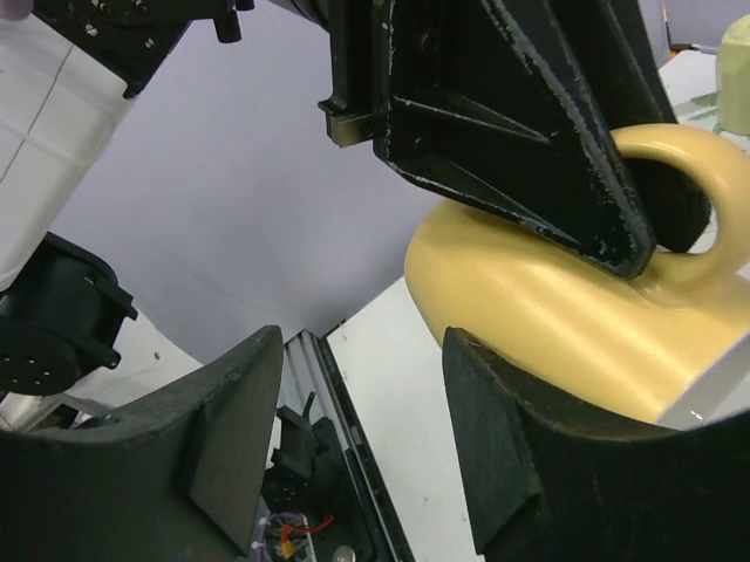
[request] What's the sideways correction so the jaws line up with the yellow-handled mug at pixel x=624, y=344? Roughly is fine.
[reply] Right 6 cm.
